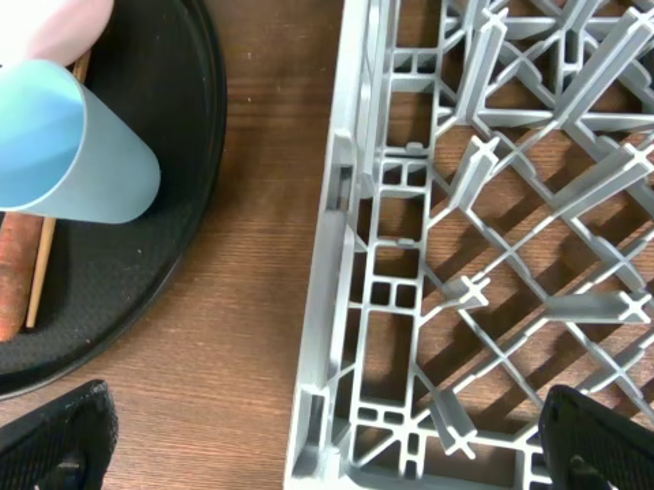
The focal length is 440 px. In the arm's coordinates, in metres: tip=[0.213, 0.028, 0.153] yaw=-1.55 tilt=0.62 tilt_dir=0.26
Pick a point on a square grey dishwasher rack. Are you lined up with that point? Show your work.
Square grey dishwasher rack: pixel (538, 251)
Spot straight below the gripper: (370, 353)
Offset right in the image ≈ 0.094 m
Offset up in the image ≈ 0.057 m
Image right, in the arm's axes = (cos(yaw), sin(yaw)) = (cos(-1.55), sin(-1.55)) = (0.021, -1.000)
Image up, in the arm's axes = (-sin(yaw), cos(yaw)) = (1.000, 0.021)
Move = offset right × image right + offset up × image up = 0.094 × (0.021, -1.000) + 0.057 × (1.000, 0.021) = (0.059, -0.093) m
New position = tip + move = (0.213, 0.028) + (0.059, -0.093) = (0.272, -0.065) m
Length of the move = √(0.059² + (-0.093)²) = 0.110 m
Lined up (within 0.02 m)? 0.110 ≥ 0.02, so no
